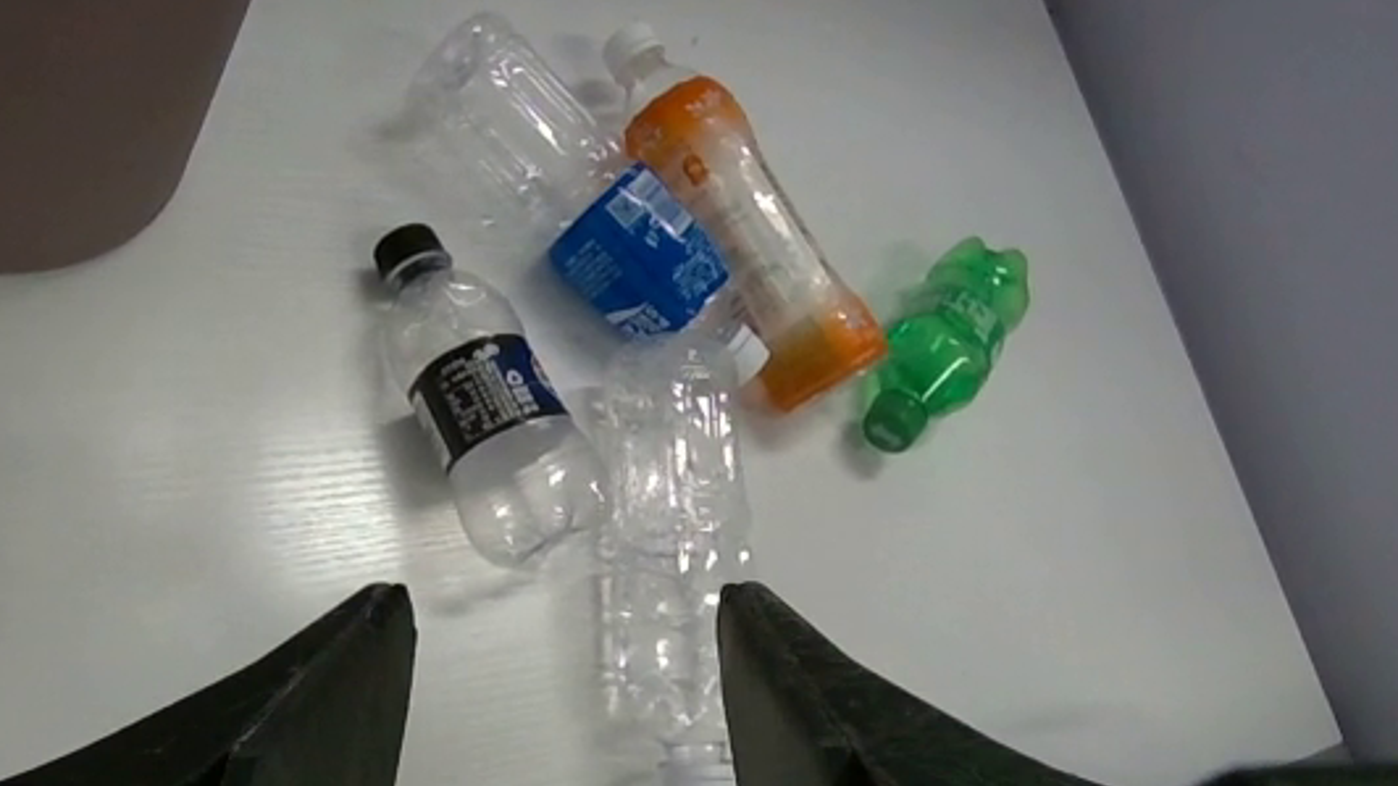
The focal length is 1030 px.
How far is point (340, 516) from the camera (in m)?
0.415
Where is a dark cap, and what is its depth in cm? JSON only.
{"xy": [411, 245], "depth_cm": 43.7}
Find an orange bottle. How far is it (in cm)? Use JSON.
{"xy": [689, 135], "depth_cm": 50.7}
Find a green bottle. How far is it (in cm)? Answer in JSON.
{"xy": [952, 329], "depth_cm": 56.7}
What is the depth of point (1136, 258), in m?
0.794
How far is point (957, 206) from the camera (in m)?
0.694
